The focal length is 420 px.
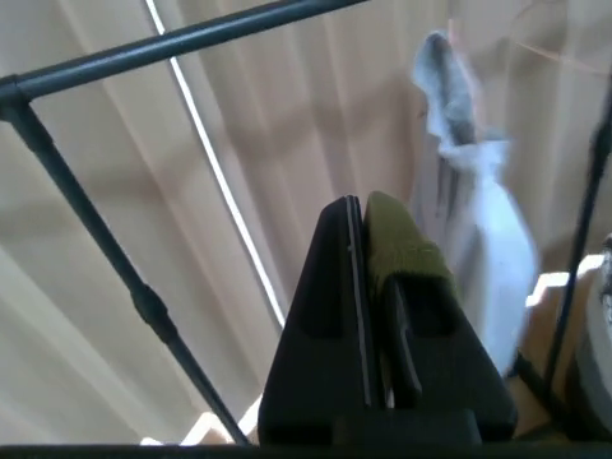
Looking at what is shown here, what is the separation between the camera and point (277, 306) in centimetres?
98.1

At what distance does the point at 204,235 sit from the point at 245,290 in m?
0.176

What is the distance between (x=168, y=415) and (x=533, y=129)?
1141 mm

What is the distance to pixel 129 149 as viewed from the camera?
68.1 cm

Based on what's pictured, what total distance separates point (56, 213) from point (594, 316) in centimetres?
105.1

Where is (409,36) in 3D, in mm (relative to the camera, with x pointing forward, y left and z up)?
(695, -177, 327)

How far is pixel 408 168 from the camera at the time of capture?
2.818ft

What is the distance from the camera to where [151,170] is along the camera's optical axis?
2.318 feet

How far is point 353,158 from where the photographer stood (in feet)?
2.635

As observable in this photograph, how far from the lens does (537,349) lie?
1.176 metres

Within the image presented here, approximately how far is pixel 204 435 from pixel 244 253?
0.679 metres

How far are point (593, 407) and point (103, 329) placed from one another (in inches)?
42.58

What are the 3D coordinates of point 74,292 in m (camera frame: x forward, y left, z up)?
(0.816, 0.436, -0.120)

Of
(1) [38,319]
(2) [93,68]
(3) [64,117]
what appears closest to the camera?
(2) [93,68]

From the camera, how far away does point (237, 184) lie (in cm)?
76.2

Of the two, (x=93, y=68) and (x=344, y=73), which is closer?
(x=93, y=68)

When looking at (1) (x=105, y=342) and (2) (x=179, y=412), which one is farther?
(2) (x=179, y=412)

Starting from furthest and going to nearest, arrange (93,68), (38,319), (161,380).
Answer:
(161,380) > (38,319) > (93,68)

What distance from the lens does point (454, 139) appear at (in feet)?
1.248

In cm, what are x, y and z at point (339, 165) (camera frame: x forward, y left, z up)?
(79.8, -6.7, 12.4)

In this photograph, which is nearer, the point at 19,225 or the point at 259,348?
the point at 19,225

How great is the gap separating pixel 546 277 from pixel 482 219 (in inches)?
44.22

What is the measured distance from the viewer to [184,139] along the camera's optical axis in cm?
68.8
